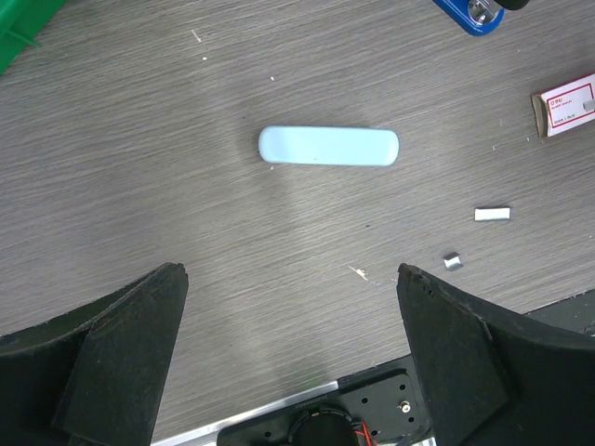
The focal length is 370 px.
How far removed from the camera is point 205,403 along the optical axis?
1.148 ft

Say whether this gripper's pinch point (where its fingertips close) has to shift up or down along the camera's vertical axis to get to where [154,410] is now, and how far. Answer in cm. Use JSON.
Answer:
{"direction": "down", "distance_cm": 4.1}

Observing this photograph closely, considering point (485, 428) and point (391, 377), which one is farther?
point (391, 377)

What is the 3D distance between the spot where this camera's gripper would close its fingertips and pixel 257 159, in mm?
180

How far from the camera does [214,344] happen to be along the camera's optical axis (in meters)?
0.339

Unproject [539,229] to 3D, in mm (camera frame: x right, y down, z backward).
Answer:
(237, 5, -354)

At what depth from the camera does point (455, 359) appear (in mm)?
97

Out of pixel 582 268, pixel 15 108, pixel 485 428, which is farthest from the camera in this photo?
pixel 582 268

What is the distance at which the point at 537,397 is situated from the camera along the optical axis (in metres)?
0.064

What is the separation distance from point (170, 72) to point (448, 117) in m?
0.239

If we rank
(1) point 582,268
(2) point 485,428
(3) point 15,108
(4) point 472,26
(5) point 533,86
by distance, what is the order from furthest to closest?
(1) point 582,268
(5) point 533,86
(4) point 472,26
(3) point 15,108
(2) point 485,428

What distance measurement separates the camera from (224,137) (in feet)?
0.998

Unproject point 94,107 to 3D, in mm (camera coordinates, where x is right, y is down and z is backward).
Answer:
(-162, -94, -288)

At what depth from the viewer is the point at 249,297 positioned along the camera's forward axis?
334 millimetres

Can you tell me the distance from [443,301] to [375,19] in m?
0.275

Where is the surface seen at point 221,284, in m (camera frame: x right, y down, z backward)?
(-0.069, 0.054, -0.328)

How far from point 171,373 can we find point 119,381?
0.907 feet

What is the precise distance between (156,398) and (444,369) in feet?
0.296

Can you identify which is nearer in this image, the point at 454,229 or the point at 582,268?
the point at 454,229

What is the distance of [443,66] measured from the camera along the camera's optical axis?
0.313 meters

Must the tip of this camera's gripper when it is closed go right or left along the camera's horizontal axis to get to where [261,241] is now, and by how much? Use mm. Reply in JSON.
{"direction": "left", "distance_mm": 29}

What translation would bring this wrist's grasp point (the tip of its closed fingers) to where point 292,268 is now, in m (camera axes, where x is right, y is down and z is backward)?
(-0.002, 0.021, -0.183)

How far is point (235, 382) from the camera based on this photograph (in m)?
0.349

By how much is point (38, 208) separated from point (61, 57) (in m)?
0.122

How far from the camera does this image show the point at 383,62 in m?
0.307

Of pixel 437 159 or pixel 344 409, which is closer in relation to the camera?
pixel 437 159

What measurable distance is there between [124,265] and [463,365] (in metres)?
0.295
